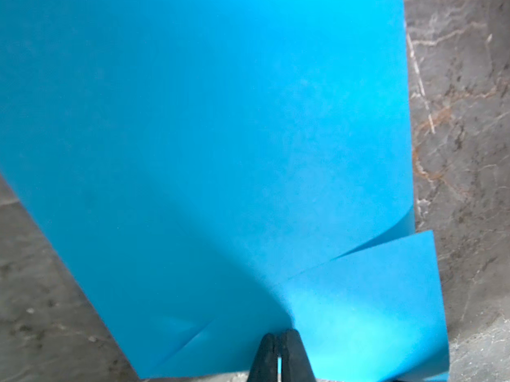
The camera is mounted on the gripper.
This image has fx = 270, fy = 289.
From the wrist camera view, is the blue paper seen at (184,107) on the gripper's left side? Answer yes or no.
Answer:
Yes.
